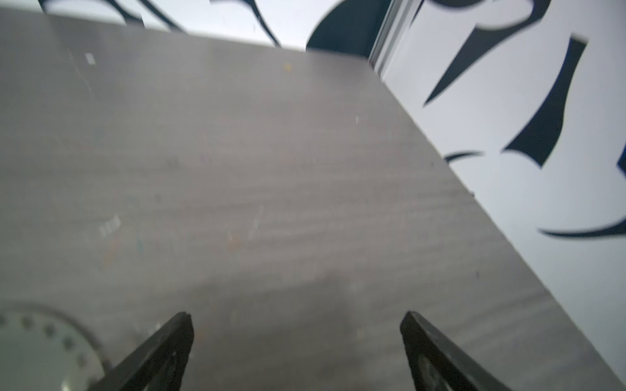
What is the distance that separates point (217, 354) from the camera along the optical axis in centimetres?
11.4

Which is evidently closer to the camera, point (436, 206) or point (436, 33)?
point (436, 206)

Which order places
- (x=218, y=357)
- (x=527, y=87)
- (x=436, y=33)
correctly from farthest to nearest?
(x=436, y=33) > (x=527, y=87) > (x=218, y=357)

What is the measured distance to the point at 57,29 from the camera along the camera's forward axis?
26.4 centimetres

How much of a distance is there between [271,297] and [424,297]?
0.11 metres

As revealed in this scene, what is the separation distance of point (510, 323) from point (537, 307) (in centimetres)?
3.7

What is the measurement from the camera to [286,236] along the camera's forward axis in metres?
0.16

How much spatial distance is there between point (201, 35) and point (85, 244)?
362mm

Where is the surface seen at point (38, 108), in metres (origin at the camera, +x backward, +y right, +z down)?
(-0.185, -0.220, -0.071)

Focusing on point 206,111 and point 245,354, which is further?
point 206,111

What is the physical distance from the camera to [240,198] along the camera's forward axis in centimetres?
17.4

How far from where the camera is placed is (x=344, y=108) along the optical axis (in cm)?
29.5

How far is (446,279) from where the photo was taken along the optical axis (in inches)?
6.72

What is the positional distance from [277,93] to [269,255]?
0.684 ft

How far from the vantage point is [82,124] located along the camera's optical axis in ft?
0.61

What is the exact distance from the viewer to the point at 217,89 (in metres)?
0.26

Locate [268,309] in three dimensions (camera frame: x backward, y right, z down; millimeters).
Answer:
(-131, -18, 62)

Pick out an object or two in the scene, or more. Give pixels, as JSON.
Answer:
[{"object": "blurred keyring", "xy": [51, 330]}]
